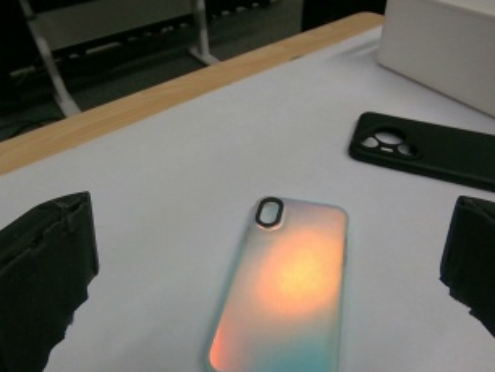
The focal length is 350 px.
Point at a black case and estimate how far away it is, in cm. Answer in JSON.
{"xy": [450, 154], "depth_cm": 31.9}
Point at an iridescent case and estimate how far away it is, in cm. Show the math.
Location: (285, 291)
Endpoints: (229, 290), (342, 299)
Apparent size = √((342 - 229)² + (299 - 290)²) = 113 px
Actual size ≈ 7.5 cm
Distance from the camera = focal length × actual size / apparent size = 350 × 7.5 / 113 = 23.2 cm
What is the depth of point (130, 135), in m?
0.37
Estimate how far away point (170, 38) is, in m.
2.13
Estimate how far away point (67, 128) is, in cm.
42.3
